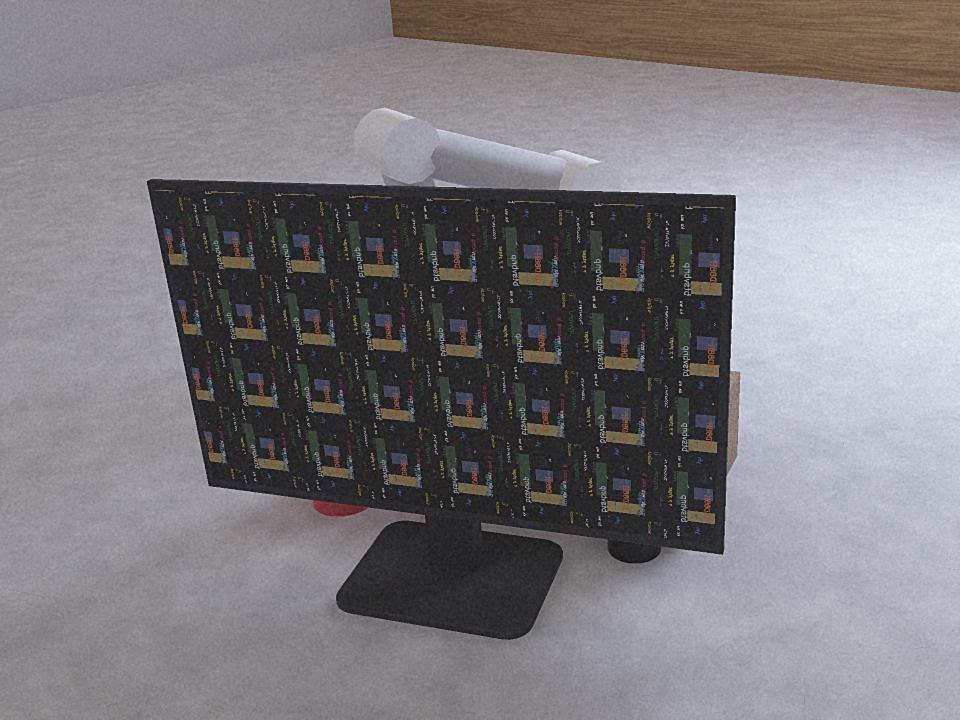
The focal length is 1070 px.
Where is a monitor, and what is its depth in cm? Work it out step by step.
Position in the image: (460, 372)
Edges: (429, 626), (441, 187)
Apparent size = √((441 − 429)² + (626 − 187)²) = 439 px
True size ≈ 45.0 cm
Distance = focal length × true size ÷ apparent size = 1070 × 45.0 ÷ 439 = 109.7 cm
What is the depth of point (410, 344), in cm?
106.0
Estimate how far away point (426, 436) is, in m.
1.101
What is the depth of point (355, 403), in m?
1.113
